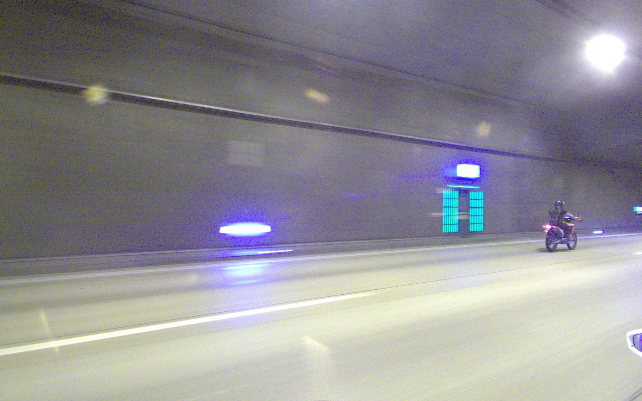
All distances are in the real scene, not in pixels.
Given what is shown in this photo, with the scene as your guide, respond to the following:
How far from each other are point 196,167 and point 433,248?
25.2 feet

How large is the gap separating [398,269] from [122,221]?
265 inches

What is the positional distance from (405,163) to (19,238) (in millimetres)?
11787

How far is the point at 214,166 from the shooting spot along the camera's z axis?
9337 millimetres

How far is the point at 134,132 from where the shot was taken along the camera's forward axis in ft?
27.3

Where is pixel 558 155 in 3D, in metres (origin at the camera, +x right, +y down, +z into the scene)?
(13.45, -2.59, 18.85)

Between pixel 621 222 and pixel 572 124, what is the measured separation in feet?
31.8

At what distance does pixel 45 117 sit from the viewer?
7427 mm

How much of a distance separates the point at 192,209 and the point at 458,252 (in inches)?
309

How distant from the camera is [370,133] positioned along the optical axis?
12.2 m

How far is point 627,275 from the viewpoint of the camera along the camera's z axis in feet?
23.1

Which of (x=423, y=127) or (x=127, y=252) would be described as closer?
(x=127, y=252)

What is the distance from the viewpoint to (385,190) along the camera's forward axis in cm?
1260

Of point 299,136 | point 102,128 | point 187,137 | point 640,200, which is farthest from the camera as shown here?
point 640,200

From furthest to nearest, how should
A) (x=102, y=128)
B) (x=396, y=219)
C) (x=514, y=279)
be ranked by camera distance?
1. (x=396, y=219)
2. (x=102, y=128)
3. (x=514, y=279)

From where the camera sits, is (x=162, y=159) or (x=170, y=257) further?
(x=162, y=159)

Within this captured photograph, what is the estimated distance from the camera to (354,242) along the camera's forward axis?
11.1 m

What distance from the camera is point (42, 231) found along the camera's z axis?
735 centimetres

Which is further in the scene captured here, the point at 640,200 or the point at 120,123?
the point at 640,200

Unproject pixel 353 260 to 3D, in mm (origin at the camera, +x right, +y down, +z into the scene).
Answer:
(780, 1402, 8388)

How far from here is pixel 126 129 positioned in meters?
8.19

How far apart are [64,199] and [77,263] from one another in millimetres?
1696

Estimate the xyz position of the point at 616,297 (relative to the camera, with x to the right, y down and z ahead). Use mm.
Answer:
(4815, 1494, 5404)
